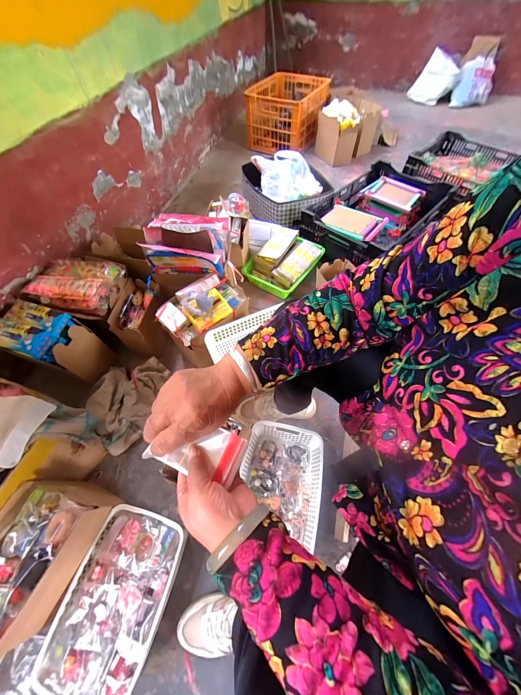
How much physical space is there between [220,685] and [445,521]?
2.210ft

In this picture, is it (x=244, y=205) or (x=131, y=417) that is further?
(x=244, y=205)

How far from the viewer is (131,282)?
0.882 meters

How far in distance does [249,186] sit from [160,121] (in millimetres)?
611

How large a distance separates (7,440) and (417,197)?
165.6 centimetres

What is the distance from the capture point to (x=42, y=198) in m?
0.833

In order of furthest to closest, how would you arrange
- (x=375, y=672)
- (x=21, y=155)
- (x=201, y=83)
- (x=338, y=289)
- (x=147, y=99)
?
1. (x=201, y=83)
2. (x=147, y=99)
3. (x=21, y=155)
4. (x=338, y=289)
5. (x=375, y=672)

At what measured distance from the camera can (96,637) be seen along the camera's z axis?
482 millimetres

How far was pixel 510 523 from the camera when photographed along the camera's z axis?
0.157 meters

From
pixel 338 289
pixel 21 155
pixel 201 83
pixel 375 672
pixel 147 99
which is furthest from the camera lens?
pixel 201 83

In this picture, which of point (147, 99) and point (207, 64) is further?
point (207, 64)

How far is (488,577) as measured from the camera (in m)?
0.164

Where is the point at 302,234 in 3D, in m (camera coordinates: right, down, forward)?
(0.188, -0.509, 1.141)

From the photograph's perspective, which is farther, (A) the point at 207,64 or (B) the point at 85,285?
(A) the point at 207,64

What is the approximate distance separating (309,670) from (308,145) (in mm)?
2353

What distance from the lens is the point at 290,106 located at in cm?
159.9

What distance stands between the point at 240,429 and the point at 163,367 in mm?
356

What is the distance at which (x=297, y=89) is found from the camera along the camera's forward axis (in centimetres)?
197.3

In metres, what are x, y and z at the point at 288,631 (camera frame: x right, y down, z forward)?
(0.021, 0.219, 0.196)

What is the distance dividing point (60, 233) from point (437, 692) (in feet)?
4.212

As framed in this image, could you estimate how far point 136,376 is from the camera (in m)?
0.777

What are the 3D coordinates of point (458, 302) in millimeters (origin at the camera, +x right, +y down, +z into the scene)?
(164, -37, 209)

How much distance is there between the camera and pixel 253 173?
1344mm
